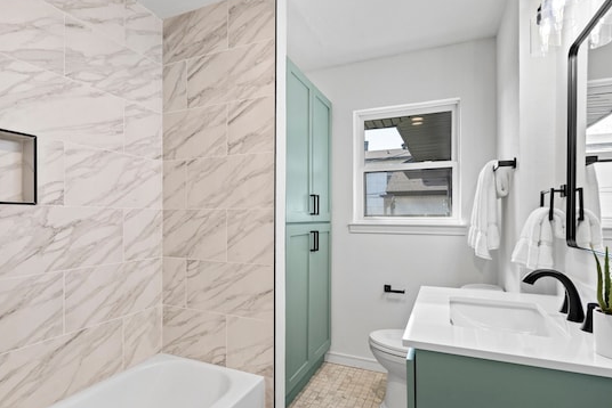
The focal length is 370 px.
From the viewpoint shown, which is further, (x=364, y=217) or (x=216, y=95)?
(x=364, y=217)

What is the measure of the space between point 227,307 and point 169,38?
164cm

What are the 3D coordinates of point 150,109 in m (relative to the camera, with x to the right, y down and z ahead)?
(-0.91, -0.55, 2.12)

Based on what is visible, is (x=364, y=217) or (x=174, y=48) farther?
(x=364, y=217)

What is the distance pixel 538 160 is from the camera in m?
1.75

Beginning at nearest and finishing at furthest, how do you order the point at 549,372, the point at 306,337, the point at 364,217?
the point at 549,372
the point at 306,337
the point at 364,217

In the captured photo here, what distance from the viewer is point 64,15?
1.65m

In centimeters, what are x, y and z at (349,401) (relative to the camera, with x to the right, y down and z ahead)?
(28, 125, 229)

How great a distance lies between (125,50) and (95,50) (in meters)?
0.20

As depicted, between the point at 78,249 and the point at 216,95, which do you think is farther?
the point at 216,95

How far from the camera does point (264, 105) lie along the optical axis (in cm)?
195

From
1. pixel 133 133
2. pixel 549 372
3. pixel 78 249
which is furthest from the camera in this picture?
pixel 133 133

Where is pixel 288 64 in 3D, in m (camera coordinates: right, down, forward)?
(-0.11, -0.81, 2.16)

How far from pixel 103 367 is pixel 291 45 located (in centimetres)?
232

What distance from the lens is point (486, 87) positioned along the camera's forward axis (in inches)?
101

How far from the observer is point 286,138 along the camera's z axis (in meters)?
2.06

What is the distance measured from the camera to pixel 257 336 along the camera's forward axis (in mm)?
1929

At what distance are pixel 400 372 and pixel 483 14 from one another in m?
2.17

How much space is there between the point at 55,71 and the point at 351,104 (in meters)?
1.99

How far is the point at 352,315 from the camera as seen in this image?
9.40 ft

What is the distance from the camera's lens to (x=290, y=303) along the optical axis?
2199mm

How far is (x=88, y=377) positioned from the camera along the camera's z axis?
5.63 feet

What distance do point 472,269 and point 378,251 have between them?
0.64m
